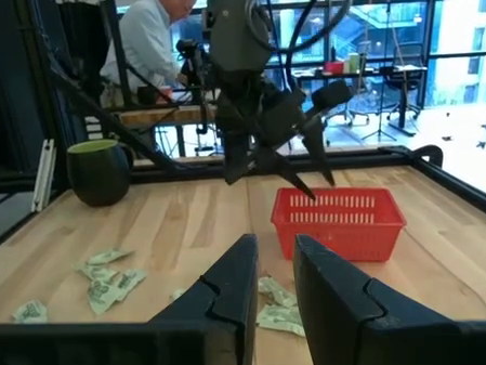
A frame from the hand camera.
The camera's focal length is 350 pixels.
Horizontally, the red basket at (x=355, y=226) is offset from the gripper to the right.
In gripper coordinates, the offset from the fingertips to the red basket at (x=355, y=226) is 108 mm to the right, 117 mm down and 259 mm forward.
